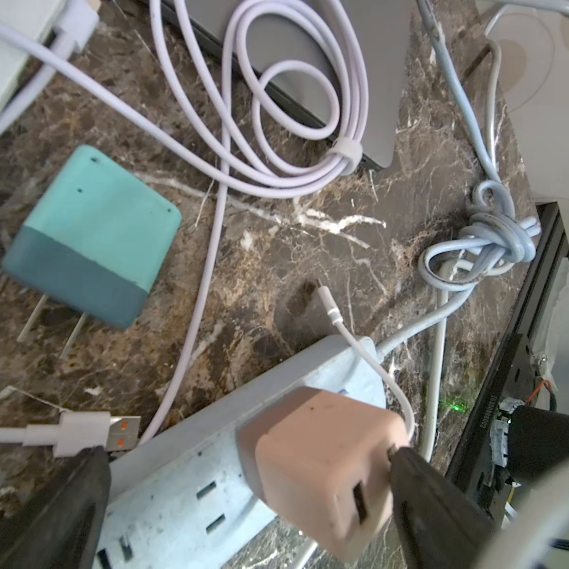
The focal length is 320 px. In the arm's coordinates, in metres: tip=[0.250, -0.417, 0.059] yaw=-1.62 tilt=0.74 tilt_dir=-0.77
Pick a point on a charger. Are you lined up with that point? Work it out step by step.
Charger: at (316, 445)
Spot straight below the gripper: (208, 434)
Offset right in the picture ≈ 0.024 m
Offset up in the picture ≈ 0.002 m
Picture right, in the arm's axes = (cos(yaw), sin(yaw)) = (cos(-1.62), sin(-1.62)) = (-0.049, -0.999)
Picture up, in the arm's axes = (-sin(yaw), cos(yaw)) = (0.999, -0.049)
Move = offset right * picture right + offset up * picture up = 0.024 * (-0.049, -0.999) + 0.002 * (0.999, -0.049) = (0.001, -0.024) m
Goal = tip + move = (0.250, -0.417) + (0.001, -0.024) = (0.251, -0.441) m
Length of the move = sqrt(0.001^2 + (-0.024)^2) = 0.024 m
Lined up (within 0.02 m)? 0.024 >= 0.02, so no
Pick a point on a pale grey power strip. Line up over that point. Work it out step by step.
Pale grey power strip: at (184, 508)
Spot straight below the gripper: (208, 434)
Offset right in the picture ≈ -0.010 m
Offset up in the picture ≈ -0.021 m
Picture right, in the arm's axes = (cos(yaw), sin(yaw)) = (cos(-1.62), sin(-1.62)) = (-0.049, -0.999)
Picture up, in the arm's axes = (-sin(yaw), cos(yaw)) = (0.999, -0.049)
Move = offset right * picture right + offset up * picture up = -0.010 * (-0.049, -0.999) + (-0.021) * (0.999, -0.049) = (-0.020, 0.011) m
Goal = tip + move = (0.250, -0.417) + (-0.020, 0.011) = (0.230, -0.406) m
Length of the move = sqrt((-0.020)^2 + 0.011^2) = 0.023 m
Lined up before moving (within 0.02 m)? 0.023 >= 0.02, so no
